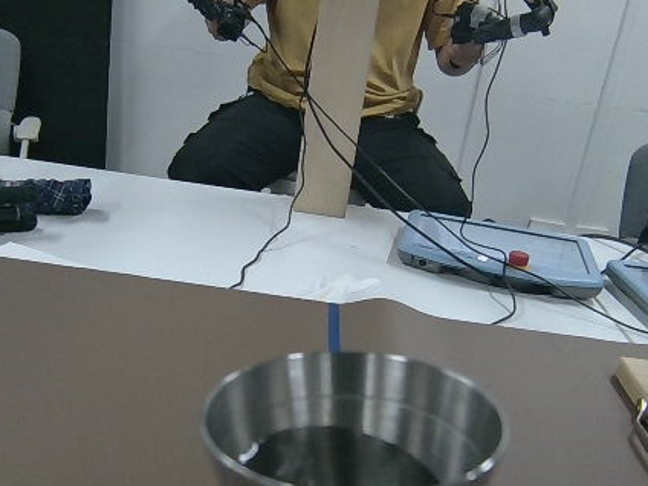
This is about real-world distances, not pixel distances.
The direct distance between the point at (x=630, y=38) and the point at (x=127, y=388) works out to 2.389 m.
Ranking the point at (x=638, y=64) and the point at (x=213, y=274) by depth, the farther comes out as the point at (x=638, y=64).
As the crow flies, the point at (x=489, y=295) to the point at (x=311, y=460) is 0.907 m.
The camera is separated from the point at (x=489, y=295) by 1.013 m.
